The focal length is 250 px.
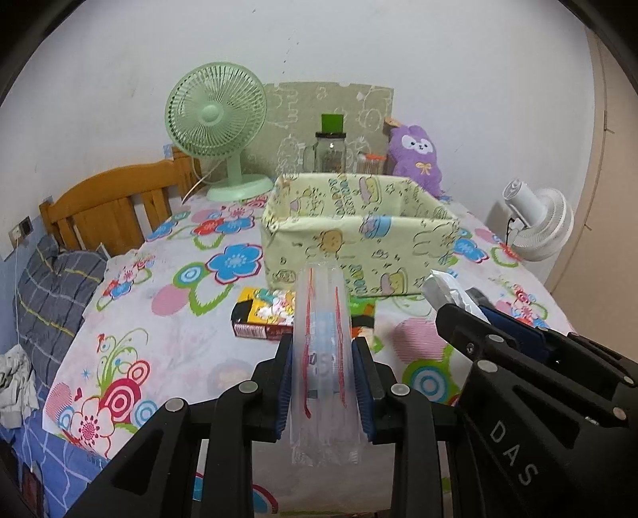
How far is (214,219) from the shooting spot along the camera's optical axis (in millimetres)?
440

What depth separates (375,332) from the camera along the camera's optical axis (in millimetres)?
234

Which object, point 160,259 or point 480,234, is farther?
point 480,234

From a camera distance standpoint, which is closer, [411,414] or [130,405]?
[411,414]

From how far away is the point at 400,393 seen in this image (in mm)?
71

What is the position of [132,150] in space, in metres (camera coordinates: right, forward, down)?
(-0.608, 0.533, -0.415)

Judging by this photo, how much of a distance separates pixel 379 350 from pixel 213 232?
1.115 ft

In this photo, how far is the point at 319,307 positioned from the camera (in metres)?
0.11

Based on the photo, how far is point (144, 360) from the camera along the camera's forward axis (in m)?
0.19

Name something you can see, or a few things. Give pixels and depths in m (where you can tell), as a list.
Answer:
- wooden chair (107, 211)
- yellow tissue pack (267, 314): 0.221 m
- green fan (217, 127): 0.377 m
- flowered tablecloth (151, 319): 0.238 m
- glass jar (329, 154)
- yellow cartoon-print fabric box (358, 247): 0.222 m

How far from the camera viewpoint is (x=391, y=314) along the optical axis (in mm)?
253

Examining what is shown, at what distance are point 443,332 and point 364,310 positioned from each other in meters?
0.11

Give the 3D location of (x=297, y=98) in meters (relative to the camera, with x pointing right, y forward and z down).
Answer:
(-0.066, 0.529, -0.487)

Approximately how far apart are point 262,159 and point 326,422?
27.63 inches

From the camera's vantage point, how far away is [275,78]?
486 mm

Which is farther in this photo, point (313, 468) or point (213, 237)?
point (213, 237)

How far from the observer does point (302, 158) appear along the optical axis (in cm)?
64.2

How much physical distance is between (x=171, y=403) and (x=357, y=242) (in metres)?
0.19
